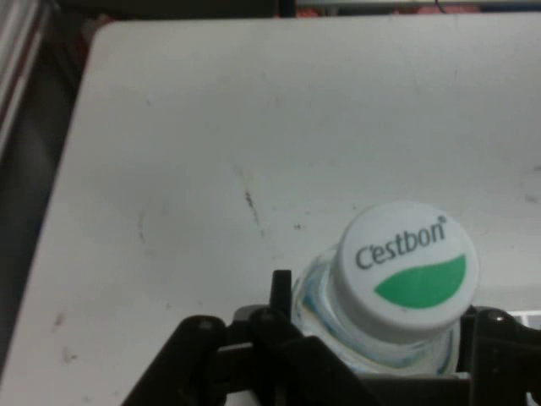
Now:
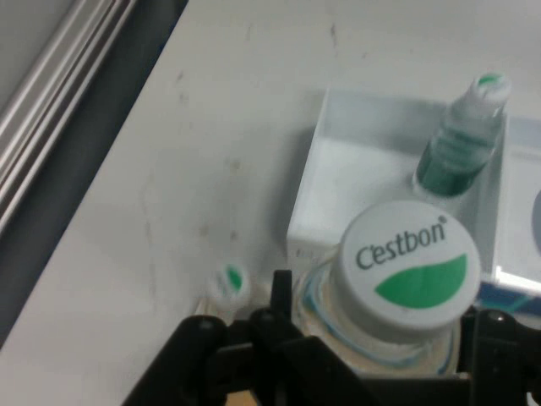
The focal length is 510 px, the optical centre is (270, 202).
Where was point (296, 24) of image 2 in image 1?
[200, 206]
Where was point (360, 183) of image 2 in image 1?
out of view
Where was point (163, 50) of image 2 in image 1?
[26, 289]
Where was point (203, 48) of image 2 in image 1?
[82, 273]
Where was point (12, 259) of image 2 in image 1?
out of view
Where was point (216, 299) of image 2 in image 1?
out of view
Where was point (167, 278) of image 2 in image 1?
out of view
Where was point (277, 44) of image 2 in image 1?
[182, 242]
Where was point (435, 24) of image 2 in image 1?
[372, 169]
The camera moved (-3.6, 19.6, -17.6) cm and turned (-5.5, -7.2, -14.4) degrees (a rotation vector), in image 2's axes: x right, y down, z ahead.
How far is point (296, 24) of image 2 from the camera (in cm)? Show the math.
In image 1: (200, 206)
Lens distortion: small
With the camera's turn undone = (200, 206) rotated by (5.5, 7.2, 14.4) degrees = (271, 148)
Disparity in y = 148 − 24 = 124 px
Pixels from centre = 148 − 202 = -54 px
Depth = (focal length × move down − pixels from centre × move ahead) / disparity = (510 × 19.6 − (-54) × (-17.6)) / 124 = (9996 − 950.4) / 124 = 9045.6 / 124 = 72.9 cm
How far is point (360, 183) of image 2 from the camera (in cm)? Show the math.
In image 1: out of view, so can't triangulate
Depth by eye ≈ 60.8 cm
